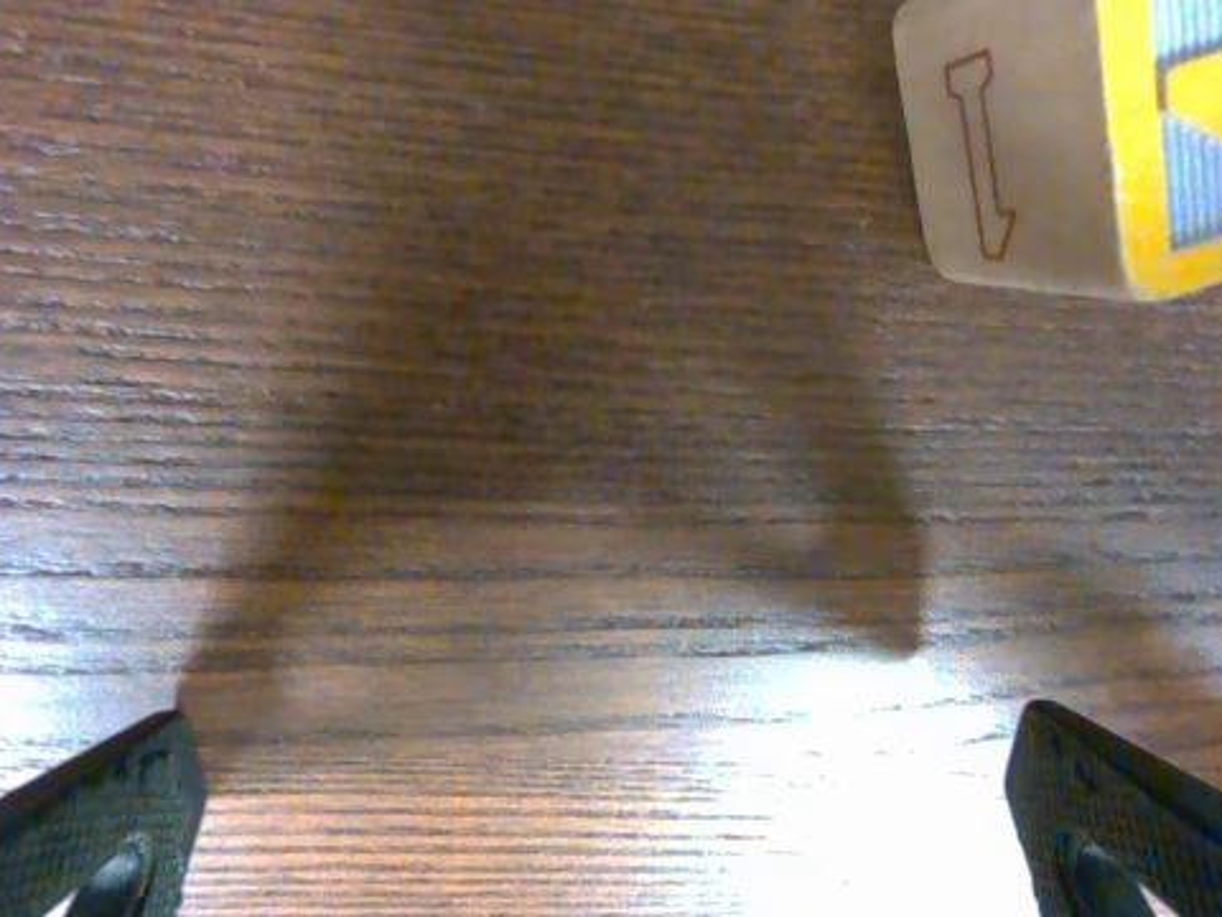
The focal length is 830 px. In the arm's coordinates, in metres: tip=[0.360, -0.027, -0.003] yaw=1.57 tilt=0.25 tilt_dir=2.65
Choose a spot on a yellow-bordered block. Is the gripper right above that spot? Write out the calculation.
Yellow-bordered block: pixel (1164, 141)
Spot straight below the gripper: (596, 716)
Offset right in the picture ≈ 0.040 m
Offset up in the picture ≈ 0.064 m
Picture right, in the arm's axes = (cos(yaw), sin(yaw)) = (cos(1.57), sin(1.57)) = (0.001, 1.000)
Picture up, in the arm's axes = (-sin(yaw), cos(yaw)) = (-1.000, 0.001)
Move = offset right × picture right + offset up × picture up = 0.040 × (0.001, 1.000) + 0.064 × (-1.000, 0.001) = (-0.064, 0.040) m
New position = tip + move = (0.360, -0.027) + (-0.064, 0.040) = (0.296, 0.013) m
Distance to move = √((-0.064)² + 0.040²) = 0.075 m
Lined up (within 0.02 m)? 0.075 ≥ 0.02, so no
